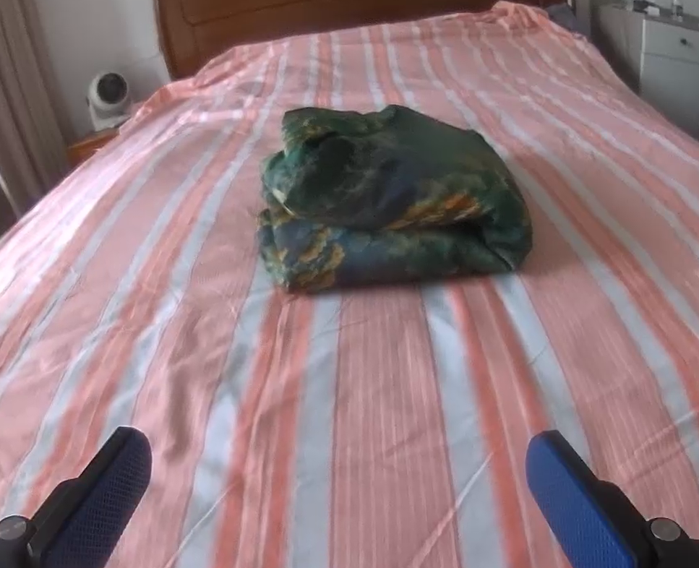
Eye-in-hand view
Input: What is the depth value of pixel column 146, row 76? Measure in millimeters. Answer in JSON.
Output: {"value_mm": 2147}
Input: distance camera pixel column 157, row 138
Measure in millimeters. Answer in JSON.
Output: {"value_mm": 1124}
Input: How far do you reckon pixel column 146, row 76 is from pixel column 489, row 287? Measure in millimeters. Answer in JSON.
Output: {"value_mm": 2439}
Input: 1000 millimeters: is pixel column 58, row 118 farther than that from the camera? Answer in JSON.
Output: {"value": true}
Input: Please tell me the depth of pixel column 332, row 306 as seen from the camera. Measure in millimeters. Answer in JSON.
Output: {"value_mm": 448}
